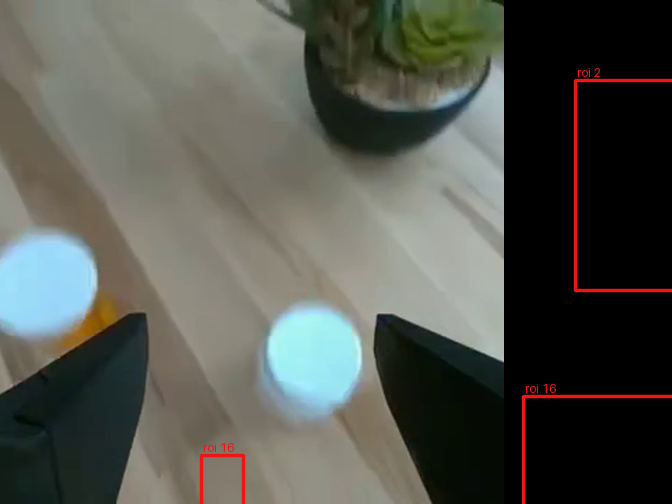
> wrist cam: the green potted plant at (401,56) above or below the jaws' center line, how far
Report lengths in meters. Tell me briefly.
Estimate: 0.07 m up.
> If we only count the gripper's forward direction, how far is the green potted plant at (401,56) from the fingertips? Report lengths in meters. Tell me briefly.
About 0.16 m along the axis.
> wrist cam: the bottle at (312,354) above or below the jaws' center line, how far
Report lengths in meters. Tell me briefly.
It's 0.04 m down.
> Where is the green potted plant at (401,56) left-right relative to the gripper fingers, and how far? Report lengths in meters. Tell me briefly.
Around 0.08 m right.
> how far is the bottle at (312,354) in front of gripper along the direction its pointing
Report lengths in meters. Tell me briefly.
About 0.05 m along the axis.
